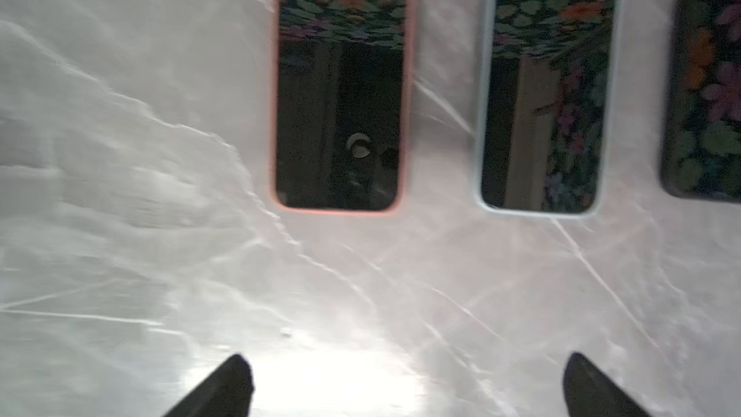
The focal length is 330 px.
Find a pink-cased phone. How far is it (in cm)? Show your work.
Location: (342, 62)
Endpoints: (276, 58), (406, 62)
Size in pixels = √((406 − 276)² + (62 − 58)²) = 130 px
Actual size ≈ 7.0 cm
Distance from the camera = focal length × actual size ÷ size in pixels = 330 × 7.0 ÷ 130 = 17.8 cm
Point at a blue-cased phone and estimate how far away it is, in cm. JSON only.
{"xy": [549, 69], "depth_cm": 18.3}
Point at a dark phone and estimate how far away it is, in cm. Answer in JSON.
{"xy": [739, 59], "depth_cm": 18.5}
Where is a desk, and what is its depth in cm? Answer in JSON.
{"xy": [62, 203], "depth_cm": 18.4}
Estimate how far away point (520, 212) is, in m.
0.187
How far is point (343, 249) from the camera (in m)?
0.193
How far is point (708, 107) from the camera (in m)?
0.185
